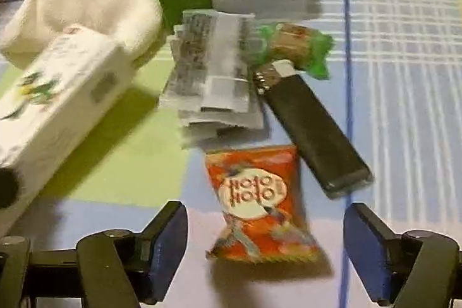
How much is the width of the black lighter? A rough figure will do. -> around 22 mm
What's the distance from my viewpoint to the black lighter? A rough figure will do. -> around 211 mm
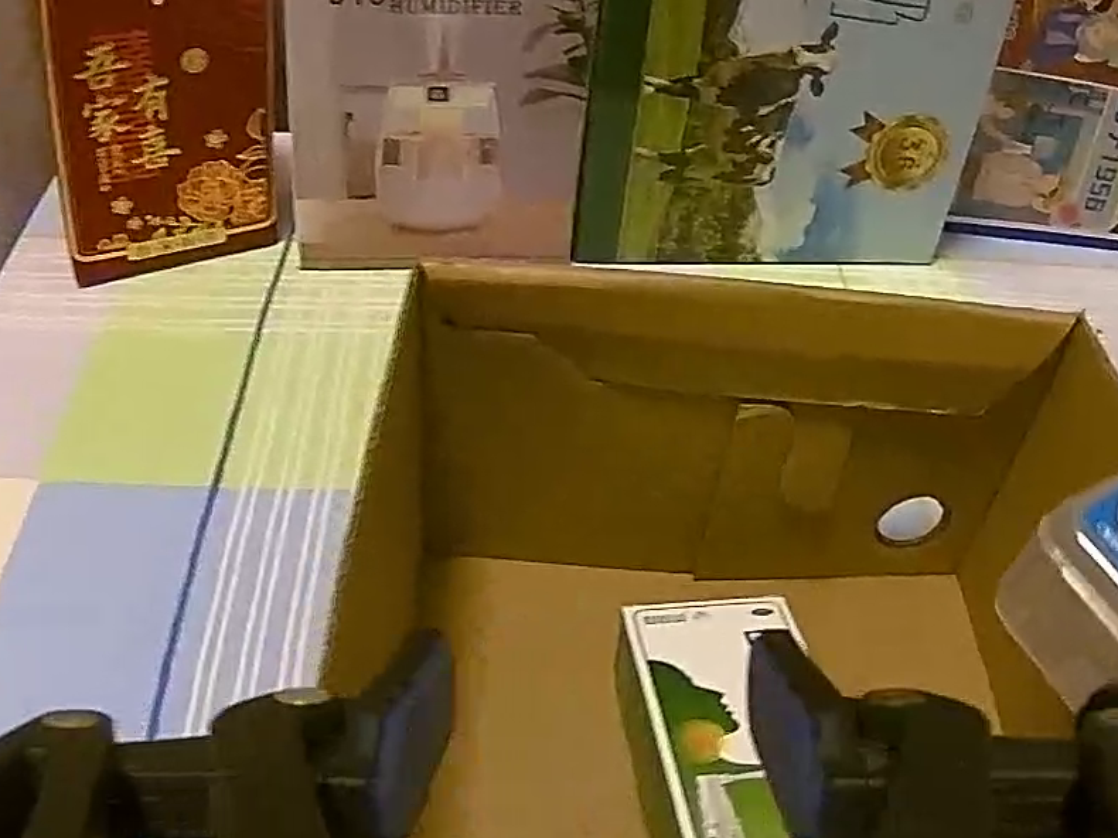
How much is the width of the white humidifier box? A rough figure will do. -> around 56 mm
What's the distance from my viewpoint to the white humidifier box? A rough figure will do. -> around 460 mm
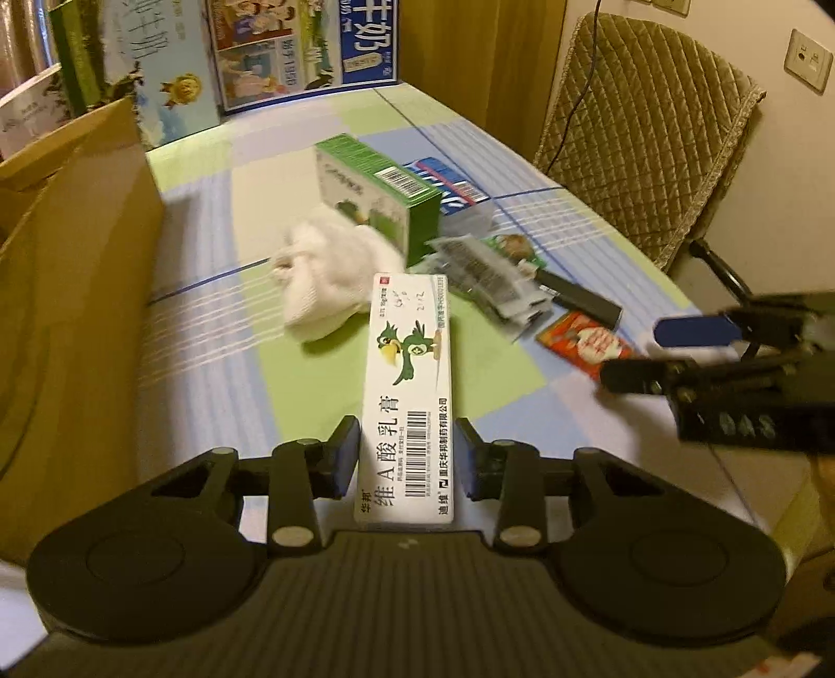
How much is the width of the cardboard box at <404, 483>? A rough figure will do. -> around 35 mm
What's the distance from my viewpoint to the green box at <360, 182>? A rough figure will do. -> around 257 mm
